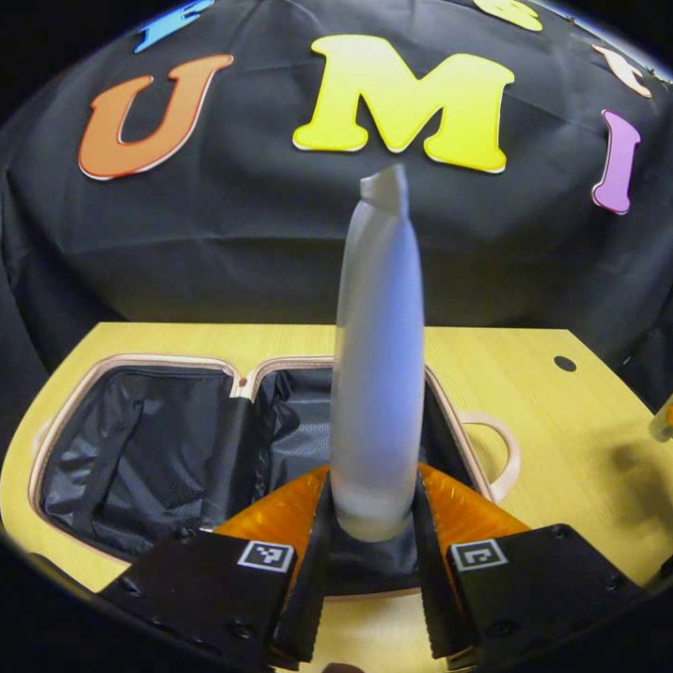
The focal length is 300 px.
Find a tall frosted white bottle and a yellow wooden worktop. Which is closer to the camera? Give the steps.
Tall frosted white bottle: at (378, 374), depth ≈ 8.7 cm
Yellow wooden worktop: at (586, 440), depth ≈ 35.1 cm
Comparison: 8.7 < 35.1
Closer to the camera: tall frosted white bottle
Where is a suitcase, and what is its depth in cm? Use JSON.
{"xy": [154, 449], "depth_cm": 21.2}
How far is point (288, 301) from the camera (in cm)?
49.2
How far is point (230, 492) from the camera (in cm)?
18.6
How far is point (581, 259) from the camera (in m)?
0.513
